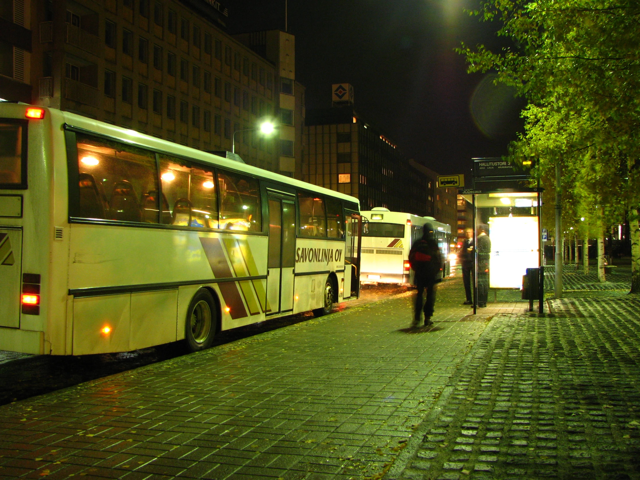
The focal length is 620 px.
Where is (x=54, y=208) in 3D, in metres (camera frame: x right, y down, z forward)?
(-3.01, -0.36, 7.02)

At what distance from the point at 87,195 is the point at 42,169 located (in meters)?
0.60

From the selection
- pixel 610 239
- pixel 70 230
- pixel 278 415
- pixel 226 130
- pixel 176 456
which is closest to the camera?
pixel 176 456

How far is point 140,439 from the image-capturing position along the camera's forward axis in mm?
5078

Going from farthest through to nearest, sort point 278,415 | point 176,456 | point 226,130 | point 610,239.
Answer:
point 610,239
point 226,130
point 278,415
point 176,456

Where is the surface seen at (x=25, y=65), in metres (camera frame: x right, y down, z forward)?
(-15.56, -9.23, 32.66)

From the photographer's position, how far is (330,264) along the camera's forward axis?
613 inches

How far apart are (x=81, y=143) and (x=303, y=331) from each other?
5.73m

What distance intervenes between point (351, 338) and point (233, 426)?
17.7 ft

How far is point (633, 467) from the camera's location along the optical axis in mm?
4203

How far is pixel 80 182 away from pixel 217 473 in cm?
442

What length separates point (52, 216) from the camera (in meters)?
7.02

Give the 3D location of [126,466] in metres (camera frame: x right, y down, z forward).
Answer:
(-1.39, 1.63, 4.45)

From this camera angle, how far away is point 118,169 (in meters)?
8.05

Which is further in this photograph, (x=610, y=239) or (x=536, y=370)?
(x=610, y=239)

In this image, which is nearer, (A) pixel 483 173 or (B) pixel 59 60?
(A) pixel 483 173

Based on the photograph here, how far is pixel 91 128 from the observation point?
7.59 metres

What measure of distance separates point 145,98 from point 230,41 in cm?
1495

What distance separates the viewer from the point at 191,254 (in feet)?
31.2

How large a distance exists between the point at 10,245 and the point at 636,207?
14.5 meters

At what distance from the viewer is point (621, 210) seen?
52.4 ft

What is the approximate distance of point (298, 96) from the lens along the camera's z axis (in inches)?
2704

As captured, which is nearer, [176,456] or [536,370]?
[176,456]
